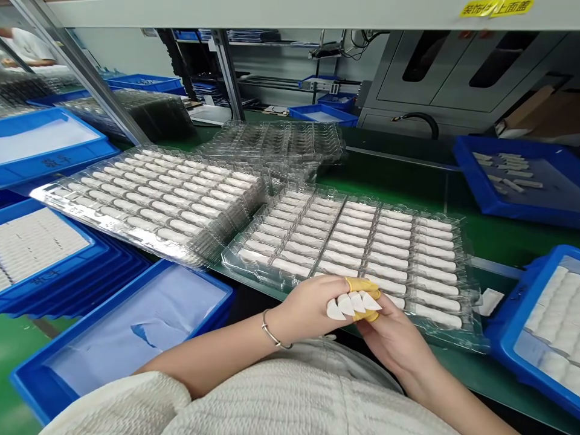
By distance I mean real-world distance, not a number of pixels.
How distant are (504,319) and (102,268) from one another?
1281 millimetres

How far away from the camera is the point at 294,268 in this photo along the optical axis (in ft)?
1.269

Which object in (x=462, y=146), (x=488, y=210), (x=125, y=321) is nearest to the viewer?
(x=488, y=210)

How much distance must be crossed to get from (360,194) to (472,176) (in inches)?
18.35

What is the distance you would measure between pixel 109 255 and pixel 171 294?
0.352 meters

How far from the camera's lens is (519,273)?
46.5 cm

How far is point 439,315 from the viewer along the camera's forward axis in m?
0.338

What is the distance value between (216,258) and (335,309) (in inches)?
13.38

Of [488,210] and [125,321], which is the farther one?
[125,321]

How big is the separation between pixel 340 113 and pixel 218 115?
1.083m

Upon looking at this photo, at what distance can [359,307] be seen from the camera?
21.2 cm

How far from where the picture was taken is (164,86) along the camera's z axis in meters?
1.475

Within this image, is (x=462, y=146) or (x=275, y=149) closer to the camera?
(x=275, y=149)

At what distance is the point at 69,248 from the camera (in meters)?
0.781

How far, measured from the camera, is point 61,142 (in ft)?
2.631

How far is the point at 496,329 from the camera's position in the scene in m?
0.331

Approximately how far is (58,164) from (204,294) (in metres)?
0.804

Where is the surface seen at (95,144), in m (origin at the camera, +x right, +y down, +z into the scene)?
(-0.710, -0.353, 0.678)

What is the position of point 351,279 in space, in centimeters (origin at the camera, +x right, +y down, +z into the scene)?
(8.0, 10.8, 24.7)

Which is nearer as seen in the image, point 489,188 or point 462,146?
point 489,188

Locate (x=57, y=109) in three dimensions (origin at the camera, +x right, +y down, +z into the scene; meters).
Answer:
(-1.072, -0.656, 0.853)

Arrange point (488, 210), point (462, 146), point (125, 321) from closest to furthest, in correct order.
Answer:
point (488, 210) < point (125, 321) < point (462, 146)

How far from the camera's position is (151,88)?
1.450 meters
